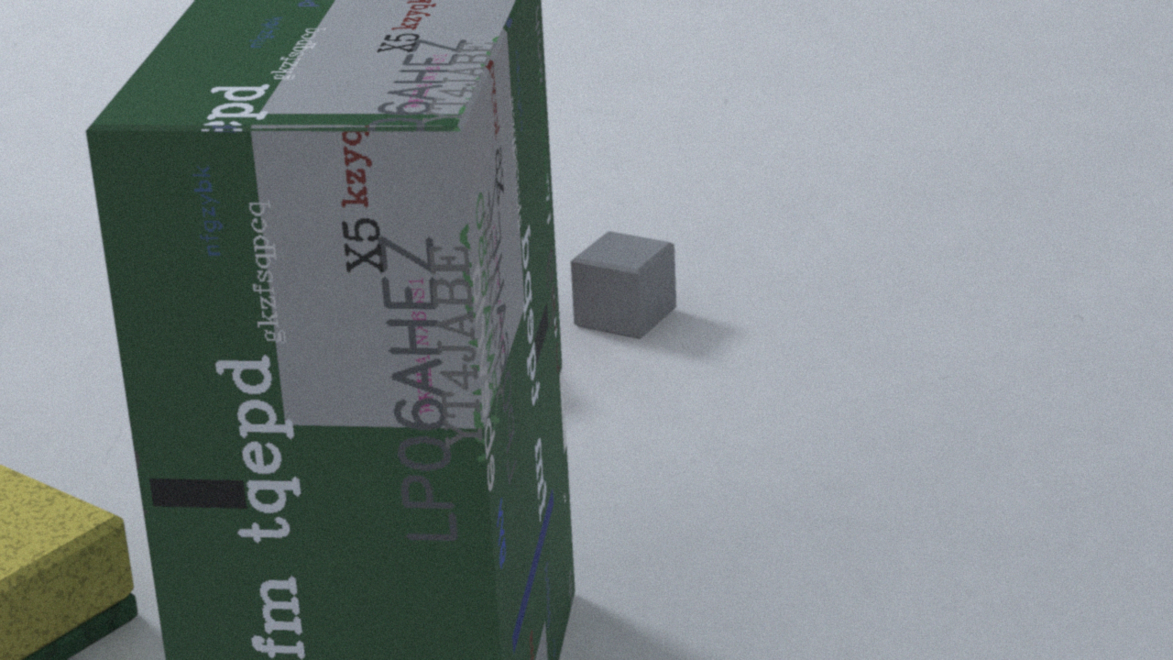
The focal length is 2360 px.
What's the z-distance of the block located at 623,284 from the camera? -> 66.4 cm or so.
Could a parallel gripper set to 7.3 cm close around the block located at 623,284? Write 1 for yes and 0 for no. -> 1
